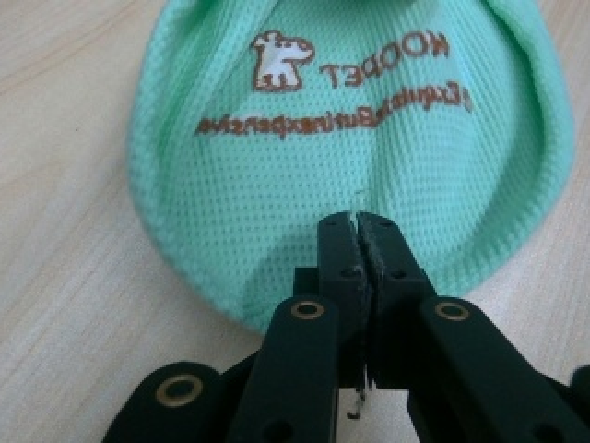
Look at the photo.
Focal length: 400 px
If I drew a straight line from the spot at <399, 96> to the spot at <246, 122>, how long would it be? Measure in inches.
1.6 inches
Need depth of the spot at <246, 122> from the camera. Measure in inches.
4.1 inches
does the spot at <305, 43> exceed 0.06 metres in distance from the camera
yep
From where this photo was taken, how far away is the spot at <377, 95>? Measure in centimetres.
11.1 centimetres
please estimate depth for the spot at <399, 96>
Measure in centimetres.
10.7 centimetres
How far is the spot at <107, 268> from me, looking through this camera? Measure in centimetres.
10.9 centimetres
